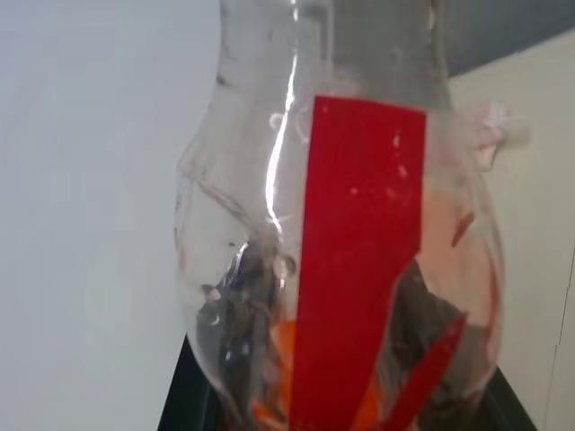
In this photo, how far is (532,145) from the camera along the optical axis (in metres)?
0.436

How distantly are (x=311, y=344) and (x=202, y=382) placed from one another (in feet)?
0.066

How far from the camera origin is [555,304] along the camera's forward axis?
0.981ft

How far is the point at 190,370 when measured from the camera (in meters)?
0.063

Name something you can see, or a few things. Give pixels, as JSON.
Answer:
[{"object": "red label", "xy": [359, 269]}]

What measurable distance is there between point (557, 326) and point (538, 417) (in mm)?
75

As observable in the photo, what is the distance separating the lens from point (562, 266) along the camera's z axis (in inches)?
12.55

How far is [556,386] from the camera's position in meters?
0.262

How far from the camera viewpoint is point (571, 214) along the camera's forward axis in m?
0.350

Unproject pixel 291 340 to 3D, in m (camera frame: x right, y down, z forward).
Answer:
(0.001, 0.022, 0.062)

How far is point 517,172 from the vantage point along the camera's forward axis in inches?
16.83

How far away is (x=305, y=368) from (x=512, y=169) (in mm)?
475

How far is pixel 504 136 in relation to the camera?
0.473 metres

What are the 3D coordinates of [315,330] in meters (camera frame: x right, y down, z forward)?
(0.005, 0.020, 0.063)
